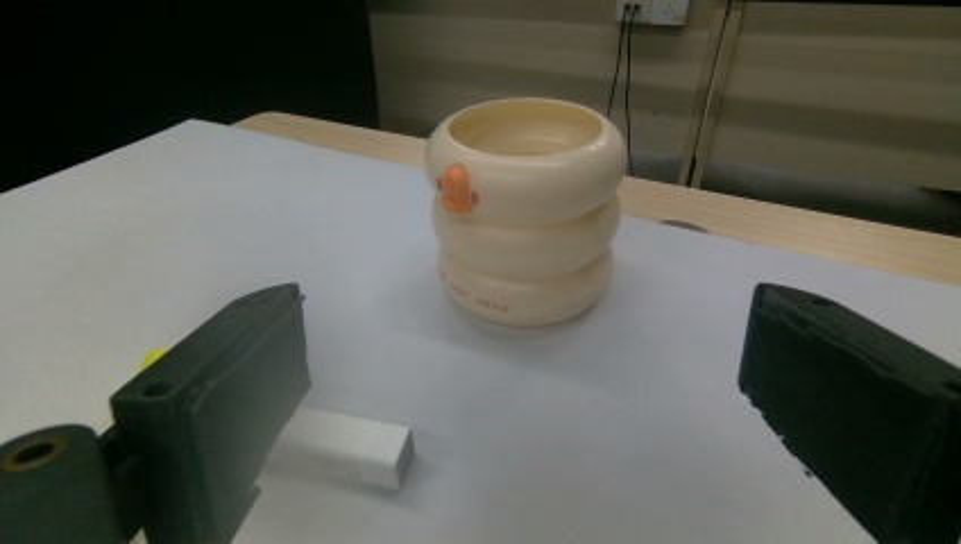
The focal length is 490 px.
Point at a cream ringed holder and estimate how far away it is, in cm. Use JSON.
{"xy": [524, 209], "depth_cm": 22.4}
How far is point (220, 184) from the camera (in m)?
0.431
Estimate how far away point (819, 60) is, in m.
1.182
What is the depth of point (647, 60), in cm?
131.8
